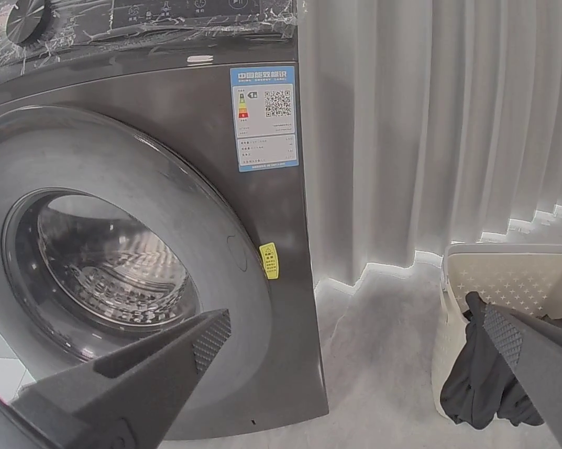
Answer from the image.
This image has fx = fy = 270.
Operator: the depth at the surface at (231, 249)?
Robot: Around 305 millimeters.
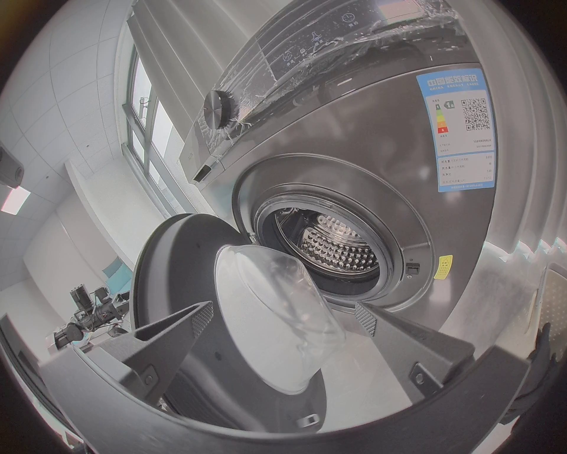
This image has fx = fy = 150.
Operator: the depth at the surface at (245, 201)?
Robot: Around 322 millimeters.
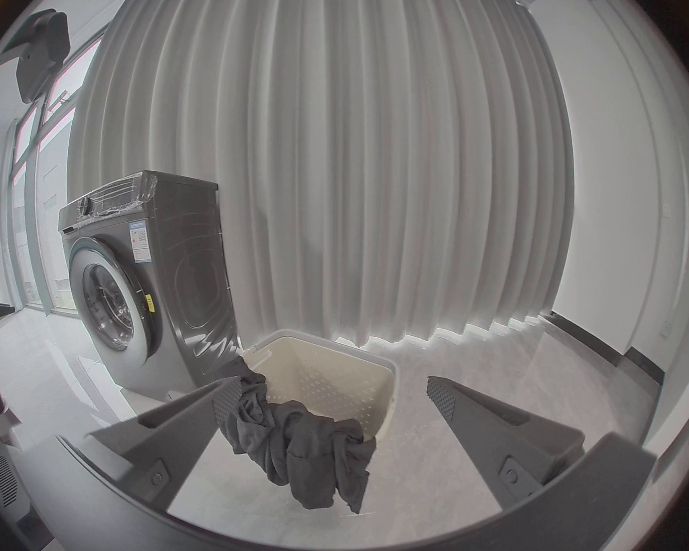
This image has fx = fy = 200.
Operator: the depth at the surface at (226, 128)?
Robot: Around 644 millimeters.
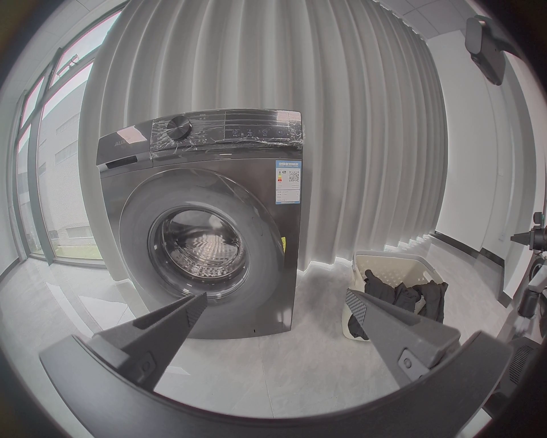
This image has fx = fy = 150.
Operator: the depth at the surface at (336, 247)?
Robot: Around 1006 millimeters.
